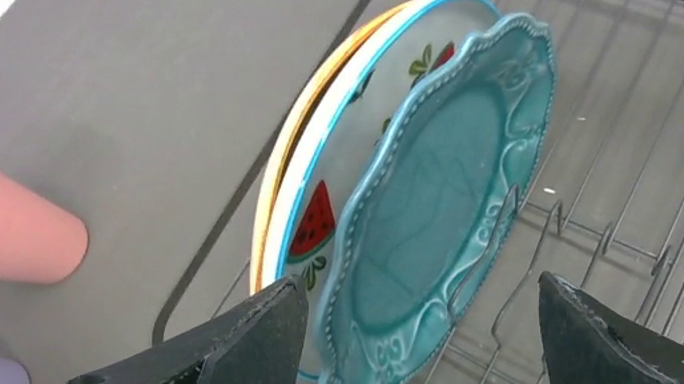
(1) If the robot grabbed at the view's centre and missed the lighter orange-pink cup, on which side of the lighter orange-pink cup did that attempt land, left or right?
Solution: Right.
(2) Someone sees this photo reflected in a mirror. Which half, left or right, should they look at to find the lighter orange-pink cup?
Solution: Right.
